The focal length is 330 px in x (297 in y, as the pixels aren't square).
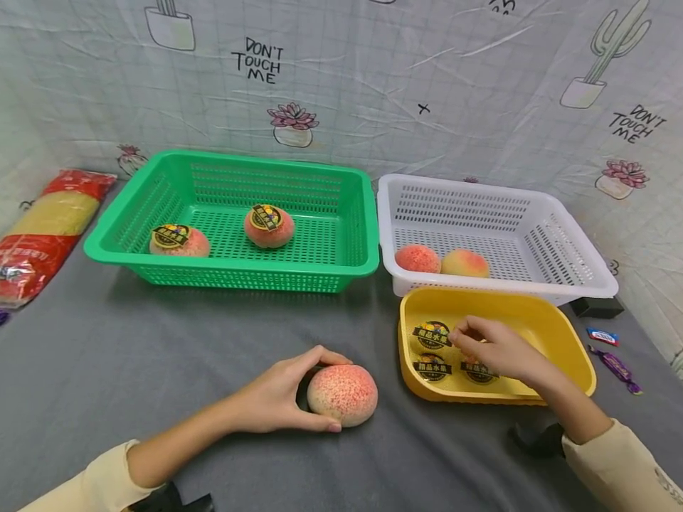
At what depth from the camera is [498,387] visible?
429 millimetres

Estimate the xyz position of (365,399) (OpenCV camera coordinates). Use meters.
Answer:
(0.025, 0.166, 0.347)

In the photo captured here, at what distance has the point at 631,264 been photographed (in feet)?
1.919

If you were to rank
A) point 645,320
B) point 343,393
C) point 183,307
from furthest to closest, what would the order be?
point 645,320 → point 183,307 → point 343,393

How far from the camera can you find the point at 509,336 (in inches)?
13.80

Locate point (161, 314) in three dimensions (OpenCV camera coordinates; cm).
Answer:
(-24.0, 8.6, 46.7)

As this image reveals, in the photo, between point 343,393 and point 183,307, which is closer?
point 343,393

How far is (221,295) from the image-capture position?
49.8 centimetres

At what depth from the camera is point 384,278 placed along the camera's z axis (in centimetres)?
55.9

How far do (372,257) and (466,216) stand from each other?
29.7cm

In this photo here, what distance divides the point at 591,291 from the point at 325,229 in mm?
436

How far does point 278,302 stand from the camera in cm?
49.8

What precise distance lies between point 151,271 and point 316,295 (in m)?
0.221

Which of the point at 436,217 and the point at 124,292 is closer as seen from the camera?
the point at 124,292

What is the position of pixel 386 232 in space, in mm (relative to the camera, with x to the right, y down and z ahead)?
(66, -38, 486)

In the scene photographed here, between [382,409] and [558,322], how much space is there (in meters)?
0.277

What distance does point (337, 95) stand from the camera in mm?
535

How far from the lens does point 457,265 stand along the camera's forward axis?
1.643ft

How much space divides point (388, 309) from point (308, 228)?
22.4 cm

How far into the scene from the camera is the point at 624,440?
278mm

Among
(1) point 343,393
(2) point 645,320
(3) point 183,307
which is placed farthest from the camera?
(2) point 645,320

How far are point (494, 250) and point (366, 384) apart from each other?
1.399 ft

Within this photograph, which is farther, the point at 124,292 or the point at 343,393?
the point at 124,292
